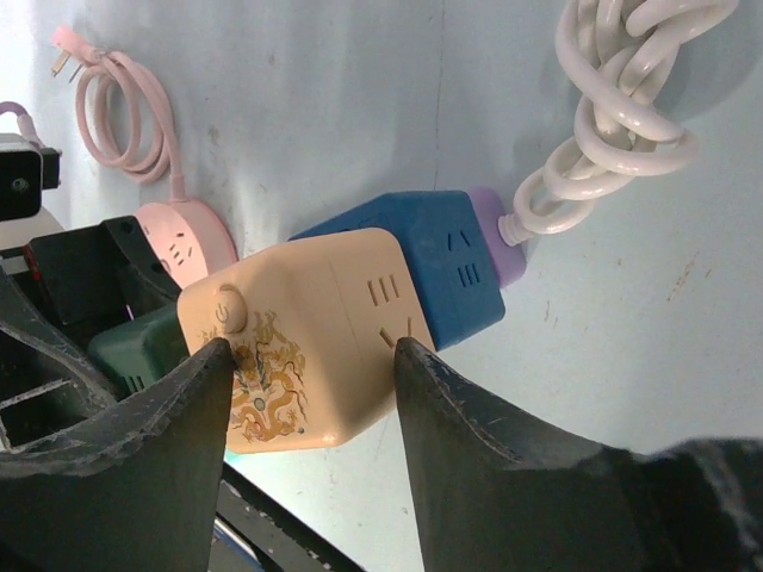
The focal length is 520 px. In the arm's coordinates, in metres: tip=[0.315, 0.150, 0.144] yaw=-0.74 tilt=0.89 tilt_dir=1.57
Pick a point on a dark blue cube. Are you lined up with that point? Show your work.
Dark blue cube: pixel (428, 217)
Spot straight below the gripper: (313, 348)
Offset right in the picture ≈ -0.001 m
Offset up in the picture ≈ 0.030 m
Picture right, in the arm's axes = (cos(yaw), sin(yaw)) = (cos(-0.74), sin(-0.74)) = (0.738, -0.674)
Picture up, in the arm's axes = (-sin(yaw), cos(yaw)) = (0.674, 0.738)
Move = offset right × picture right + offset up × picture up = -0.001 × (0.738, -0.674) + 0.030 × (0.674, 0.738) = (0.019, 0.023) m
New position = tip + move = (0.315, 0.150) + (0.019, 0.023) = (0.334, 0.173) m
Distance to move = √(0.019² + 0.023²) = 0.030 m
Lined up (within 0.02 m)? 0.030 ≥ 0.02, so no
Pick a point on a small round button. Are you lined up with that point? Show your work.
Small round button: pixel (228, 300)
Spot straight below the gripper: (313, 348)
Offset right in the picture ≈ -0.016 m
Offset up in the picture ≈ 0.015 m
Picture right, in the arm's axes = (cos(yaw), sin(yaw)) = (cos(-0.74), sin(-0.74)) = (0.738, -0.674)
Picture up, in the arm's axes = (-sin(yaw), cos(yaw)) = (0.674, 0.738)
Move = offset right × picture right + offset up × picture up = -0.016 × (0.738, -0.674) + 0.015 × (0.674, 0.738) = (-0.002, 0.022) m
New position = tip + move = (0.315, 0.150) + (-0.002, 0.022) = (0.313, 0.172) m
Distance to move = √((-0.002)² + 0.022²) = 0.022 m
Lined up (within 0.02 m)? 0.022 ≥ 0.02, so no
